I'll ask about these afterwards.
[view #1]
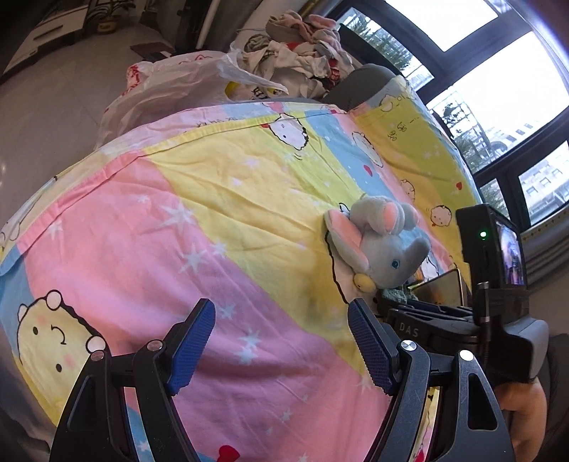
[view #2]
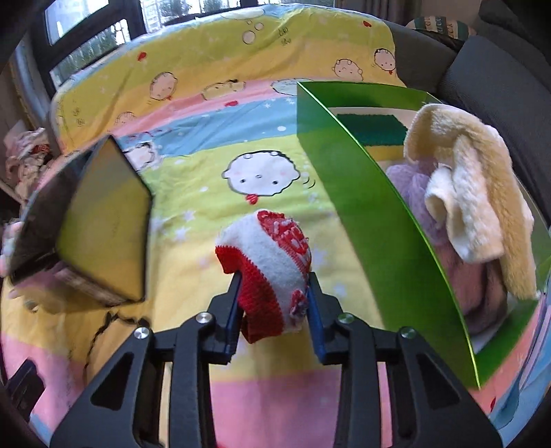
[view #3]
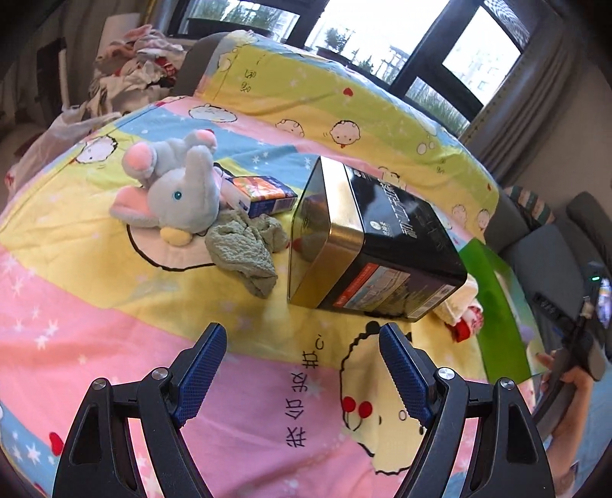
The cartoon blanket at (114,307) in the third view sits 13 centimeters from the camera.
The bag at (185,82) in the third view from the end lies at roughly 28 centimeters from the camera.
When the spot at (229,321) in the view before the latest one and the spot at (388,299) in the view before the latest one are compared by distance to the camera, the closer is the spot at (229,321) in the view before the latest one.
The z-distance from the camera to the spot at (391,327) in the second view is 11 centimeters.
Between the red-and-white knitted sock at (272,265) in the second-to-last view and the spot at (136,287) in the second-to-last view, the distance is 11 centimeters.
